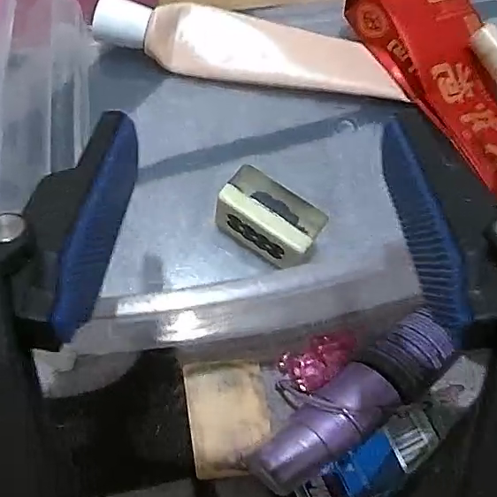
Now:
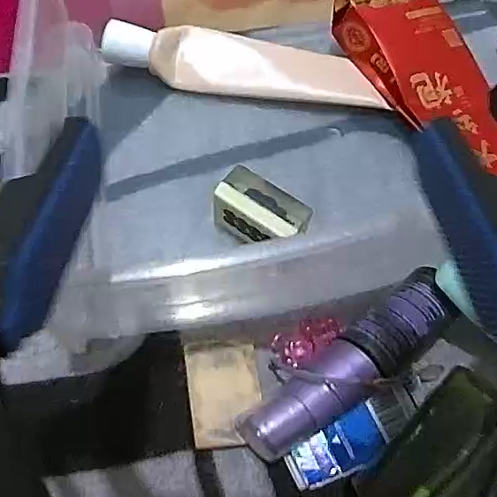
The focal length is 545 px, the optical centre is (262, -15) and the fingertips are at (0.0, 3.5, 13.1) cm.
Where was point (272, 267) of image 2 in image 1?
[282, 279]
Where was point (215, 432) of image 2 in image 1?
[218, 462]
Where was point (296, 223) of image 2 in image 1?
[310, 230]
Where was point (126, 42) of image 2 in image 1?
[119, 19]
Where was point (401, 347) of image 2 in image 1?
[423, 369]
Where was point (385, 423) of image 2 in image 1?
[402, 450]
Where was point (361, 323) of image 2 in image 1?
[379, 343]
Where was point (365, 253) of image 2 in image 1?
[384, 263]
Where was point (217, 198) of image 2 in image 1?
[221, 201]
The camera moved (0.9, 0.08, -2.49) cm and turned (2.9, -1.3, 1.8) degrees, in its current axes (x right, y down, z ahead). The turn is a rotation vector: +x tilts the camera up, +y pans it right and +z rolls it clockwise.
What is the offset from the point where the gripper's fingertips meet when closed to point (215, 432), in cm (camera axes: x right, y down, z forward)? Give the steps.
In image 1: (218, 462)
Lens distortion: too large to triangulate
Depth by eye ~ 13.1 cm
Right of the camera ~ -1.5 cm
Down from the camera ~ 14.4 cm
From the fingertips = (right, down, depth) - fingertips = (-1.5, 14.4, 13.1) - (0.0, 3.5, 13.1) = (-1.5, 10.9, 0.0) cm
Between the fingers? no
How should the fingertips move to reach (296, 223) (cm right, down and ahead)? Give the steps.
In image 1: (310, 230)
Lens distortion: large, but it has little effect on this depth
With the camera's turn undone = (310, 230) rotated by (-2.9, 1.3, -1.8) degrees = (332, 263)
Parallax in y = 263 - 223 = 40 px
Pixels from centre = 263 - (-15) = 278 px
Depth = (focal length * move down - pixels from centre * move ahead) / parallax = (545 * 0.08 - 278 * (-2.49)) / 40 = (43.6 - (-692.22)) / 40 = 735.82 / 40 = 18.4 cm
Right of the camera ~ 1.2 cm
Down from the camera ~ 8.6 cm
From the fingertips = (right, down, depth) - fingertips = (1.2, 8.6, 18.4) - (0.0, 3.5, 13.1) = (1.2, 5.1, 5.3) cm
Between the fingers? no
